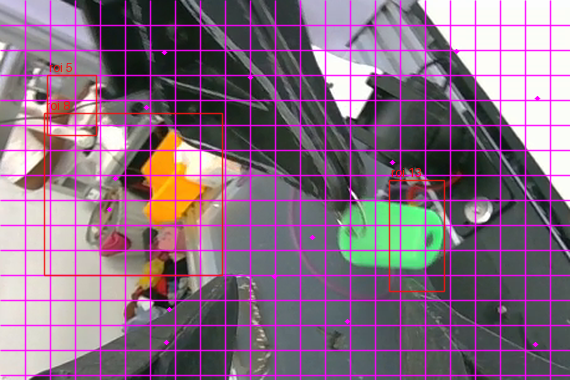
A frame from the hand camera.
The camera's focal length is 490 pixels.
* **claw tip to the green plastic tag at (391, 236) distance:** 0.030m
